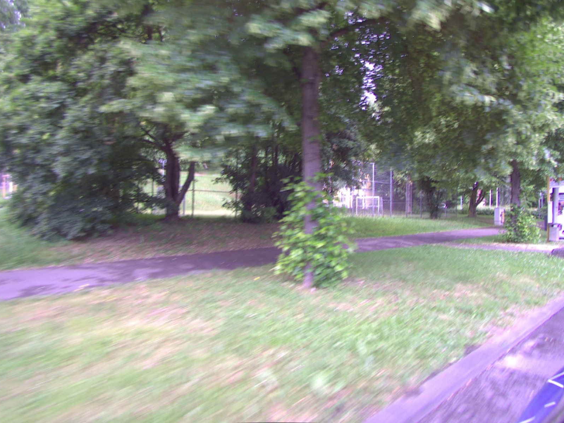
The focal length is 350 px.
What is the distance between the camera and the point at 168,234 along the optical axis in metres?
12.0

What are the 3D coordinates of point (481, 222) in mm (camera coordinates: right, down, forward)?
(15680, 807, 27684)

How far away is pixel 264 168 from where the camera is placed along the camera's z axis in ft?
55.7

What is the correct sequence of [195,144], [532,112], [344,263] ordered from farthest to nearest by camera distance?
[344,263] → [532,112] → [195,144]

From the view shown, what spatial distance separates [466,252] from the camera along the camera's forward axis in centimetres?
1075

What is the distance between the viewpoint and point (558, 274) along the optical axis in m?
7.35

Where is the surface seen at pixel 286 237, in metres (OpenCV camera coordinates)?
(0.08, 0.46, 6.45)

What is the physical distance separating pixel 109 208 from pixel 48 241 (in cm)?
276

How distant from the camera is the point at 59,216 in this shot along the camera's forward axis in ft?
33.1

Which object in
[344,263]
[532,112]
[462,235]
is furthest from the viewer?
[462,235]

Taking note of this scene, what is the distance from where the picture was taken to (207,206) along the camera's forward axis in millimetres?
40847

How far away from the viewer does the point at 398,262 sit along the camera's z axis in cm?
859

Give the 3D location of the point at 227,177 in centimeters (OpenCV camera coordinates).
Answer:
(-255, -153, 1624)

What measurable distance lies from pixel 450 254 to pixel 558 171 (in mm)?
7137

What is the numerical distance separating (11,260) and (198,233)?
5.64 meters

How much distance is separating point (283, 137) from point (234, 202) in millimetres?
6425

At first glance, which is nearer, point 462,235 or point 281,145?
point 281,145

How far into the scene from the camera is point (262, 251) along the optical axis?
35.6ft

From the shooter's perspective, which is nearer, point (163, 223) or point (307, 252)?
point (307, 252)

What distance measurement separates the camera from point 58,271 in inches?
293

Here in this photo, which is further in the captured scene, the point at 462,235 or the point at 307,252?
the point at 462,235

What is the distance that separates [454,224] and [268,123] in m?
23.6

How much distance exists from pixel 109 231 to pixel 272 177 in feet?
23.3
